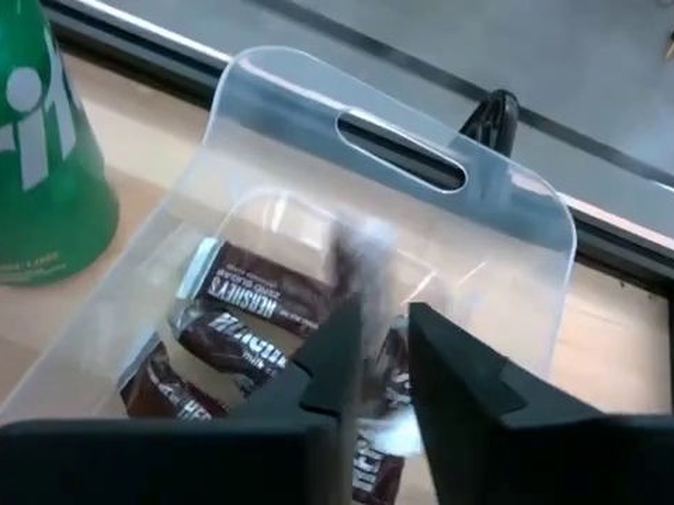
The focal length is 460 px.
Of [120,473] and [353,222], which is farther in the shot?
[353,222]

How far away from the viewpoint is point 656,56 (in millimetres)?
1781

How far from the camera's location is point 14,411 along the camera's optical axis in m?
0.17

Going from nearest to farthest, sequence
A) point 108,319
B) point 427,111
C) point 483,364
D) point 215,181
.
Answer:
point 483,364 → point 108,319 → point 215,181 → point 427,111

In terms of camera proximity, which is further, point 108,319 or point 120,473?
point 108,319

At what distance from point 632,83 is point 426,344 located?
2050mm

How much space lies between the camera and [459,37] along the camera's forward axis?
159.4 centimetres

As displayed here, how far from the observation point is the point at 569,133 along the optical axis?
1.51m

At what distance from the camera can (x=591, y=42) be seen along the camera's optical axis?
172.9 cm

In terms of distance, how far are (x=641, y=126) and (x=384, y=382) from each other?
184.6 centimetres

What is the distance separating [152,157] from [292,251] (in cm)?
8.5

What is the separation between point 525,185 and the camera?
17.7 cm

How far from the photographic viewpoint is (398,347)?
196 mm

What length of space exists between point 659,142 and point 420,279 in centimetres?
180.3

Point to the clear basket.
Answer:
(367, 155)

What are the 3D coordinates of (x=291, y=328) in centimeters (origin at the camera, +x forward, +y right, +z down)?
(19.5, -1.9, 3.2)

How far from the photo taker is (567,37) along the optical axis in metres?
1.72

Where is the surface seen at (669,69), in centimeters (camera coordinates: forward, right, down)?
(176.8, 132.6, -73.1)
